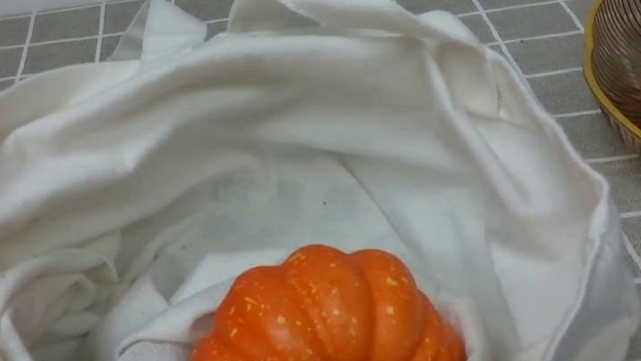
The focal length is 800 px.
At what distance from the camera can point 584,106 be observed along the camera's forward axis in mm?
415

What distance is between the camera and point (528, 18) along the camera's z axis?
0.494 m

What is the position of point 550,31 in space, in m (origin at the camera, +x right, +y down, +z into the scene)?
(0.132, -0.085, 0.479)

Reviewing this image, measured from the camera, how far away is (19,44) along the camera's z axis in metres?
0.538

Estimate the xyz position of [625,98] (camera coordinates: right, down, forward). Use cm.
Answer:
(14.1, -3.7, 38.5)

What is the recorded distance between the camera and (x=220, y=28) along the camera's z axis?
0.520m

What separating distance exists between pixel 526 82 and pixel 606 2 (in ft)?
0.174

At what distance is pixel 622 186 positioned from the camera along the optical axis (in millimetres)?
361

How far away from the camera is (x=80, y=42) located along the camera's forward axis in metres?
0.534

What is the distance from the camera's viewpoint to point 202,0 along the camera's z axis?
55.3 centimetres

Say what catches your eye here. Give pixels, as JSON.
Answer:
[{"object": "open off-white cloth bag", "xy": [147, 144]}, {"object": "amber glass plate", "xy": [637, 28]}, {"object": "orange ribbed pumpkin", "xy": [325, 330]}]

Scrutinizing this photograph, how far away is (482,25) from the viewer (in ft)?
1.611
